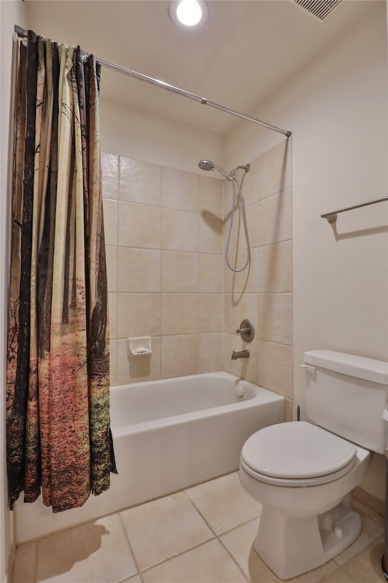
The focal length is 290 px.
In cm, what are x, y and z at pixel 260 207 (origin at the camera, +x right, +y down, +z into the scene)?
(48, -60, 207)

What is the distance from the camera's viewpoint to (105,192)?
2.02m

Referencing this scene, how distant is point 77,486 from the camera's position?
1.14 m

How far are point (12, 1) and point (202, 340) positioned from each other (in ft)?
7.02

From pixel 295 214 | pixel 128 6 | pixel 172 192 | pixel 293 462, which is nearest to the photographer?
pixel 293 462

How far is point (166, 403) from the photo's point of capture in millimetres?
2154

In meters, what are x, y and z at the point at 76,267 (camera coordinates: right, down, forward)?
(-0.46, -0.09, 1.14)

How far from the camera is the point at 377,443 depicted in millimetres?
1191

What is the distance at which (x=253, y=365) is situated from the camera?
211 cm

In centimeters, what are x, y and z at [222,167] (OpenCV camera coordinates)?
(25, -108, 252)

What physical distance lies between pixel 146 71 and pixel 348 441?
2321 millimetres

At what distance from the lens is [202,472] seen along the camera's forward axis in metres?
1.60

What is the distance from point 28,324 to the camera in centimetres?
109

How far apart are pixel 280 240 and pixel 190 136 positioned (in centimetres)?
118

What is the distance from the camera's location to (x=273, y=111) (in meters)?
1.98

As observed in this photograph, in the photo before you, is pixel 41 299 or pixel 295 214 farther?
pixel 295 214

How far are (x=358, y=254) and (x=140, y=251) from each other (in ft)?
4.62

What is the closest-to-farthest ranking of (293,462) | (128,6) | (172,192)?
(293,462) < (128,6) < (172,192)

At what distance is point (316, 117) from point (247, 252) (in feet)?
3.08

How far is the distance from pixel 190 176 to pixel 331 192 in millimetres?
1168

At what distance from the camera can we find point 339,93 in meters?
1.53

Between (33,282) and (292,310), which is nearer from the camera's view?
(33,282)

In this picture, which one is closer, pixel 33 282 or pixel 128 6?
pixel 33 282
